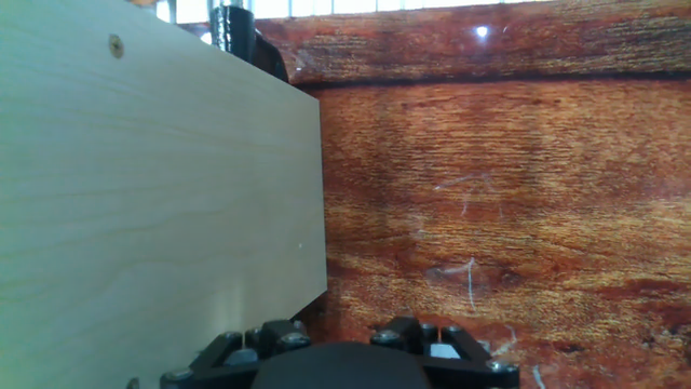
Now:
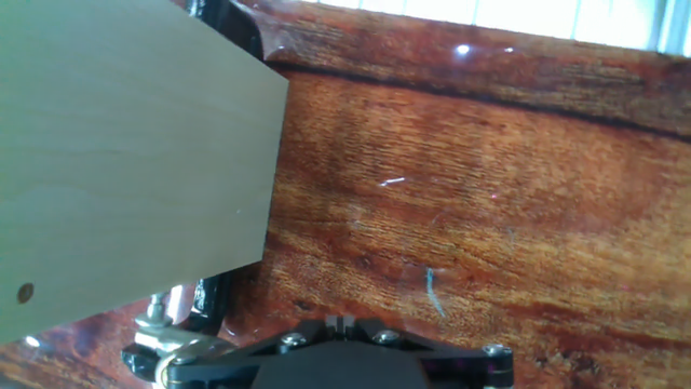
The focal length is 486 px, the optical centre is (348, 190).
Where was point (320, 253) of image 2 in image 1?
[387, 271]
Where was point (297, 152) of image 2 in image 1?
[342, 171]
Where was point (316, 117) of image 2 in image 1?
[355, 131]
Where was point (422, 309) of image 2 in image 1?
[509, 310]
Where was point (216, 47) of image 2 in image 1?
[254, 80]
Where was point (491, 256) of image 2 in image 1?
[573, 241]
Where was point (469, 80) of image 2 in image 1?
[510, 61]
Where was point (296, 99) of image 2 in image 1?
[330, 117]
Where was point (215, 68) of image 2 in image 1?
[257, 103]
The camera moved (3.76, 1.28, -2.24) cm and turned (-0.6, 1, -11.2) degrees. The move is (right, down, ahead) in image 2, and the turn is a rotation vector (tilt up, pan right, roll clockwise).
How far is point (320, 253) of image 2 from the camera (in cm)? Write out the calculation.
Same point in image 1: (387, 271)
Lens distortion: small
Corrected for the turn = (387, 271) rotated by (0.6, -1, 11.2) degrees = (363, 271)
Shift in x = 363 − 320 = 43 px
Pixels from centre = 363 − 348 = 15 px
Depth = (focal length × move right − pixels from centre × move ahead) / shift = (486 × 3.76 − 15 × (-2.24)) / 43 = (1827.36 − (-33.6)) / 43 = 1860.96 / 43 = 43.3 cm
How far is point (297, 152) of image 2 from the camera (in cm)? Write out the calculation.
Same point in image 1: (342, 171)
Lens distortion: small
Corrected for the turn = (342, 171) rotated by (0.6, -1, 11.2) degrees = (338, 164)
Shift in x = 338 − 297 = 41 px
Pixels from centre = 338 − 348 = -10 px
Depth = (focal length × move right − pixels from centre × move ahead) / shift = (486 × 3.76 − (-10) × (-2.24)) / 41 = (1827.36 − 22.4) / 41 = 1804.96 / 41 = 44.0 cm
